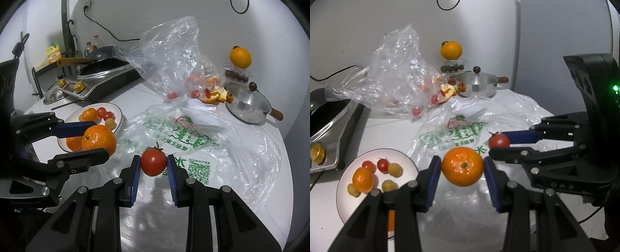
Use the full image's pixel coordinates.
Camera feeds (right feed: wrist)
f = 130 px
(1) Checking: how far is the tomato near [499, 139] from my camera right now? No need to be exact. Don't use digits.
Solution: Sixteen centimetres
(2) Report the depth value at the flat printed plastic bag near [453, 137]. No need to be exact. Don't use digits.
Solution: Thirty centimetres
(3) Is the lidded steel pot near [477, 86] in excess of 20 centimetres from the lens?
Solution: Yes
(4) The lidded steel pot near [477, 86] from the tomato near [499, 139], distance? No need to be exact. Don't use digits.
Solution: Thirty centimetres
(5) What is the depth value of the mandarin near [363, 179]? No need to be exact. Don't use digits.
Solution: Fourteen centimetres
